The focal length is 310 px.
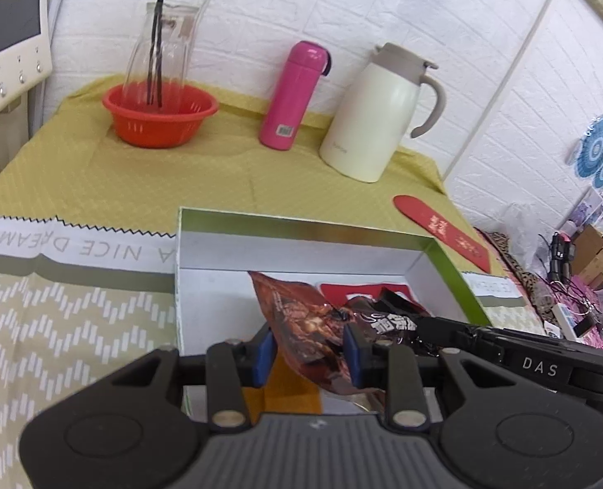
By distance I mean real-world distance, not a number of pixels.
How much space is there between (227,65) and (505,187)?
33.68 inches

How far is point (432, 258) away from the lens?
0.337 m

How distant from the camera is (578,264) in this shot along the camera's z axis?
101.8cm

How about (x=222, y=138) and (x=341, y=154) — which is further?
(x=341, y=154)

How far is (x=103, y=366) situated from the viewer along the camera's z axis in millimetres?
174

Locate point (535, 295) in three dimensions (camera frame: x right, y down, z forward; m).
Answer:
(0.674, 0.142, 0.694)

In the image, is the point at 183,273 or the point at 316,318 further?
the point at 183,273

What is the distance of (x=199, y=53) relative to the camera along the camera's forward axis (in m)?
0.446

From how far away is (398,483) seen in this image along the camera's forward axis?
39 mm

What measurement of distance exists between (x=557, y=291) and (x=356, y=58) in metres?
0.981

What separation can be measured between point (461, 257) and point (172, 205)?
457 mm

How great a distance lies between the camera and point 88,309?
0.198 m

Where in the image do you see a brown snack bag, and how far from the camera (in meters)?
(295, 310), 0.158 meters

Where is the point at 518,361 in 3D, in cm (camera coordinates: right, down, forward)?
(11.4, 6.1, 12.4)

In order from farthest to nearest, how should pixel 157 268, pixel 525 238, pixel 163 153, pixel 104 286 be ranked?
pixel 525 238, pixel 163 153, pixel 157 268, pixel 104 286

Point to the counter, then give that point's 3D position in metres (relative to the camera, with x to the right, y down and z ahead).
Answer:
[104,178], at (-0.239, -0.081, 0.312)

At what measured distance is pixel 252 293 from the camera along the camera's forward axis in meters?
0.274

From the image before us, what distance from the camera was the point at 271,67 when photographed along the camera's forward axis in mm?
492

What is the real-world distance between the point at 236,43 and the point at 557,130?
94.4 cm
